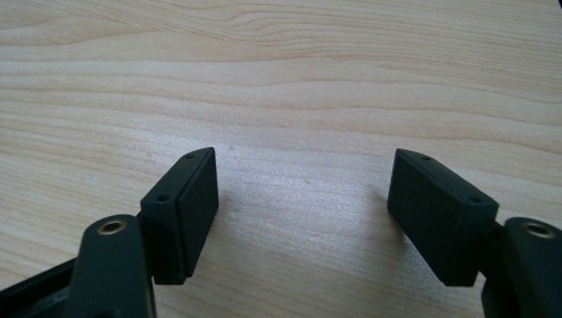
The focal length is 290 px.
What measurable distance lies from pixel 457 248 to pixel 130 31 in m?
0.175

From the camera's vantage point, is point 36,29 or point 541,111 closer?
point 541,111

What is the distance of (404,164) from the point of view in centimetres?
8.6

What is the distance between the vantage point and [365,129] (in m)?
0.127

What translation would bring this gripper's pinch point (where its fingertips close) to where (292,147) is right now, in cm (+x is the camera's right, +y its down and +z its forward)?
(-0.4, -1.1, 0.9)

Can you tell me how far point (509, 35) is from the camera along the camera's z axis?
6.19 inches

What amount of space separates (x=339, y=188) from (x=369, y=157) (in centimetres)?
2.0

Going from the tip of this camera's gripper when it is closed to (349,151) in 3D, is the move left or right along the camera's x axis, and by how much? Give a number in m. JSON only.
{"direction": "right", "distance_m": 0.020}

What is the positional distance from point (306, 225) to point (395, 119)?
0.064 metres

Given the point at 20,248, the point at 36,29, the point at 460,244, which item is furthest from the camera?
the point at 36,29

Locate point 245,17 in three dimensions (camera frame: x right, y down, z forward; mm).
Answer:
(-19, -79, 160)

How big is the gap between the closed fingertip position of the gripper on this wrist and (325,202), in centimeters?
1.3

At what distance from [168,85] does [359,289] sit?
0.119m

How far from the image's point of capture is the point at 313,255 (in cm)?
10.1

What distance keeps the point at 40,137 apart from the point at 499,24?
23.9cm

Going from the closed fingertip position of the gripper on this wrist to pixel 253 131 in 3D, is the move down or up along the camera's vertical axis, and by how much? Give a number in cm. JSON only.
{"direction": "up", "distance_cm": 1.8}

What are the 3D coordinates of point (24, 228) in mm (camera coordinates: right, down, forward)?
(-93, 25, 104)

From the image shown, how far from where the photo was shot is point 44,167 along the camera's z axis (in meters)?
0.116

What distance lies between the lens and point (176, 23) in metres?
0.157

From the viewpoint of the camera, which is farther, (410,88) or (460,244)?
(410,88)

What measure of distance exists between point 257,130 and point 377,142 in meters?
0.052

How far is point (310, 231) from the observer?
0.105 meters

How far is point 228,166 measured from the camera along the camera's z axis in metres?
0.117

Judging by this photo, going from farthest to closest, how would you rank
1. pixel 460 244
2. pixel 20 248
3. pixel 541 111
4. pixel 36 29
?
pixel 36 29, pixel 541 111, pixel 20 248, pixel 460 244

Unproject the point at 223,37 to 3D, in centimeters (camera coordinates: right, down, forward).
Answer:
(-3.0, -6.4, 15.2)

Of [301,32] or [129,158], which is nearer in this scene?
[129,158]

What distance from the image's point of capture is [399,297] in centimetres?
9.5
